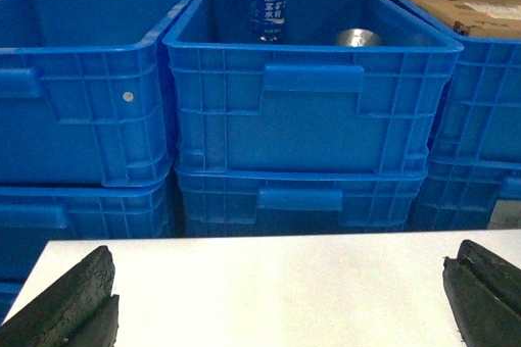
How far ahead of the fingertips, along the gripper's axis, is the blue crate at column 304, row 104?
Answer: Roughly 343 mm.
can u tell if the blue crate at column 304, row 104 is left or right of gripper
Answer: Right for the blue crate at column 304, row 104.
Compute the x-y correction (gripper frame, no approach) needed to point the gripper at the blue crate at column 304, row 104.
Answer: It's 53 mm right and 109 mm down.
